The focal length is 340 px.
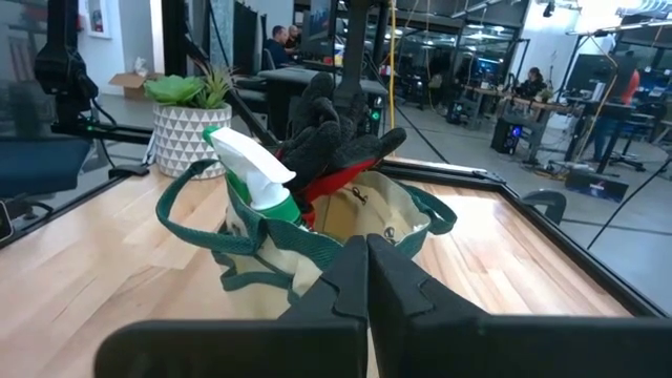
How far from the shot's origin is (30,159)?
133.7 centimetres

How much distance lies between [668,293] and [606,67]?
10.268 feet

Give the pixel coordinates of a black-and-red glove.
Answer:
[336, 131]

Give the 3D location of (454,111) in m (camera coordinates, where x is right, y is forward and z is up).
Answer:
(2.135, 5.973, 1.401)

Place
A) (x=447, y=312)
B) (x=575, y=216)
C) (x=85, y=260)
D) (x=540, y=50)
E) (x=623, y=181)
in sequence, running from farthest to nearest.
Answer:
1. (x=540, y=50)
2. (x=623, y=181)
3. (x=575, y=216)
4. (x=85, y=260)
5. (x=447, y=312)

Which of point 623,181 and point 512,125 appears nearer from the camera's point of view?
point 623,181

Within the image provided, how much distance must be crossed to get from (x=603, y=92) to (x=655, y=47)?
38.83 inches

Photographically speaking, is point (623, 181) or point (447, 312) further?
point (623, 181)

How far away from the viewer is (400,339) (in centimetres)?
6.7

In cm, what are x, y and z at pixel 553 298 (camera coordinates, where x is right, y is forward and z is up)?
(27.1, 41.2, -13.2)

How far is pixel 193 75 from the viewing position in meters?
0.693

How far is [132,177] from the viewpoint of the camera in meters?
0.582

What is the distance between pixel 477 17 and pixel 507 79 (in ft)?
3.571

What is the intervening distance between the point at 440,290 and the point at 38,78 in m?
0.918

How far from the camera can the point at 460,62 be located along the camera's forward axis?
18.384ft

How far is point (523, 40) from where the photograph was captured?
16.287ft

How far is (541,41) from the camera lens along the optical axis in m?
4.937

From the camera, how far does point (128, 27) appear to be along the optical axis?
202.82 inches
